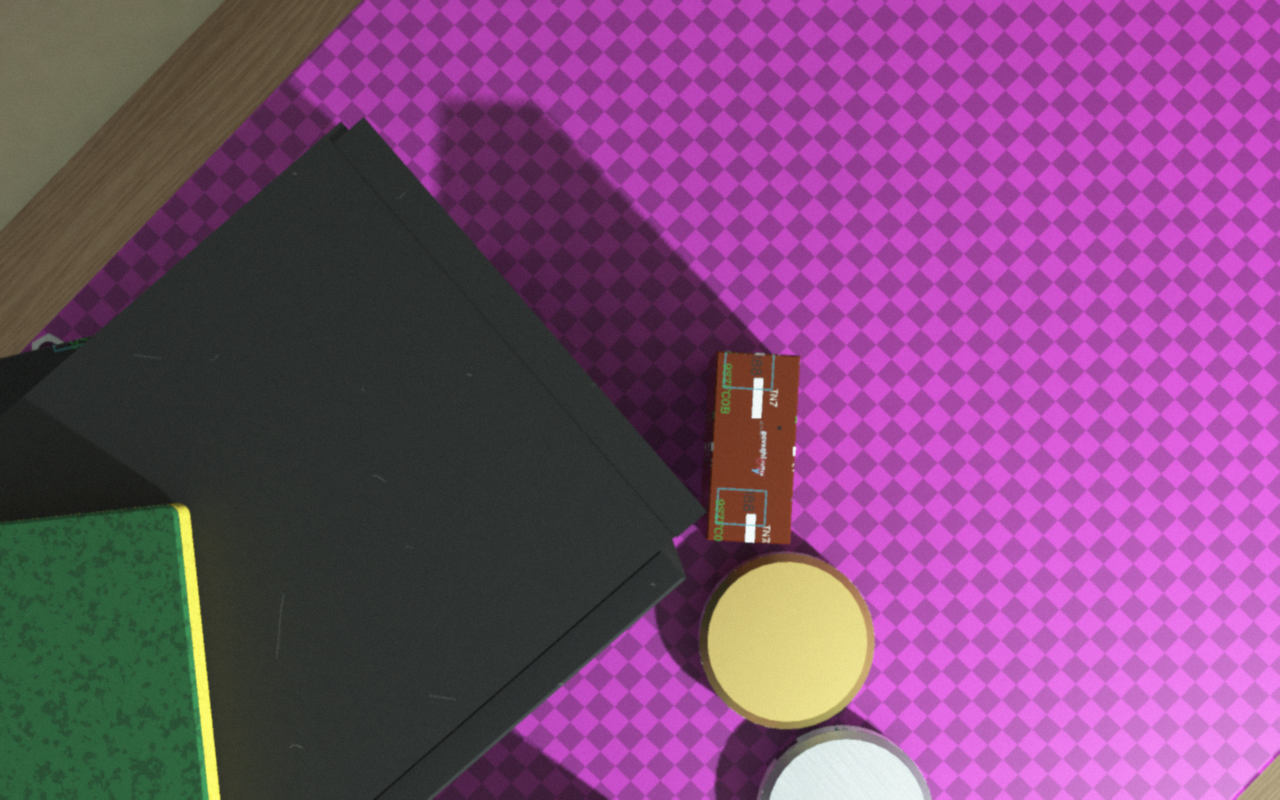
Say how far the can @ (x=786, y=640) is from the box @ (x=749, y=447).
Measured point to point, the can @ (x=786, y=640) and the box @ (x=749, y=447) are 0.16 m apart.
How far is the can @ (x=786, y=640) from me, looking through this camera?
The can @ (x=786, y=640) has a depth from the camera of 1.46 m.
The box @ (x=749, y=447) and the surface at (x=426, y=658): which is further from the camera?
Between the box @ (x=749, y=447) and the surface at (x=426, y=658), the object deeper in the scene is the box @ (x=749, y=447).
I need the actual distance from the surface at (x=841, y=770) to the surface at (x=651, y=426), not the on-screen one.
The direct distance between the surface at (x=841, y=770) and the surface at (x=651, y=426) works out to 0.19 m.
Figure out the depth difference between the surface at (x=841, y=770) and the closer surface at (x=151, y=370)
The distance from the camera to the surface at (x=841, y=770) exceeds that to the surface at (x=151, y=370) by 0.56 m.
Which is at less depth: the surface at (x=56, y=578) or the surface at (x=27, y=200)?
Between the surface at (x=56, y=578) and the surface at (x=27, y=200), the lens is nearest to the surface at (x=56, y=578).
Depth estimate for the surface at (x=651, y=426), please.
The distance from the camera to the surface at (x=651, y=426) is 1.50 m.
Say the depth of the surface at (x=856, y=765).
The image puts the surface at (x=856, y=765) at a depth of 1.46 m.
